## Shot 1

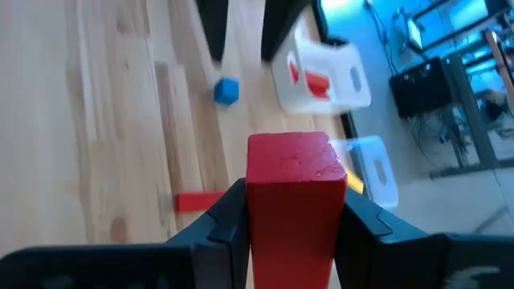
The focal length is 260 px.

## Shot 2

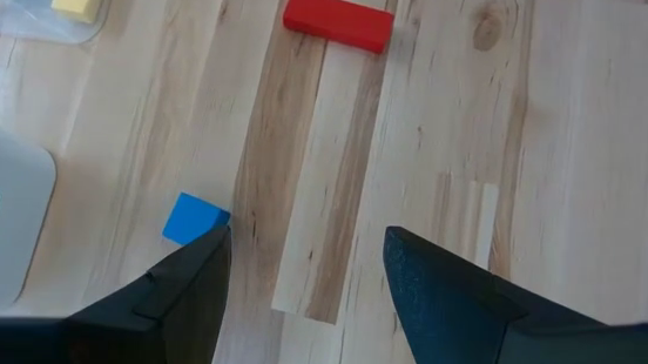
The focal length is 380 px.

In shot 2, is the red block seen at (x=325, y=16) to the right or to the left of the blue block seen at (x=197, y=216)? right
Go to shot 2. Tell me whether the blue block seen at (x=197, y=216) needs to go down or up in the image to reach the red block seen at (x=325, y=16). up
